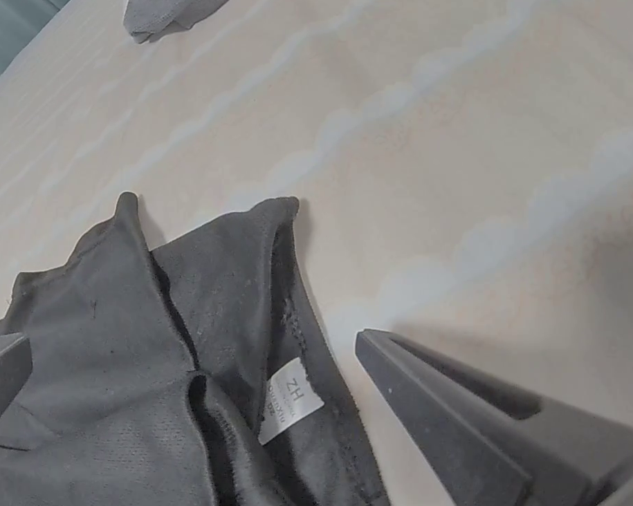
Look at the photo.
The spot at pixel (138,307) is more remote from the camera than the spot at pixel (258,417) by three centimetres.
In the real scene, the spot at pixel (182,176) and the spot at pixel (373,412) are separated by fifteen centimetres, point to point.
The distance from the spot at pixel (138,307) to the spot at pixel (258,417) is eight centimetres.
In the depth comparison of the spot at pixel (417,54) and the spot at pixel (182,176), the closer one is the spot at pixel (417,54).
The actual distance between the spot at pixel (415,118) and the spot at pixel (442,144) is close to two centimetres.
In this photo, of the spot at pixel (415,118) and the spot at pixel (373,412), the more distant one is the spot at pixel (415,118).
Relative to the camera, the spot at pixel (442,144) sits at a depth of fourteen centimetres.
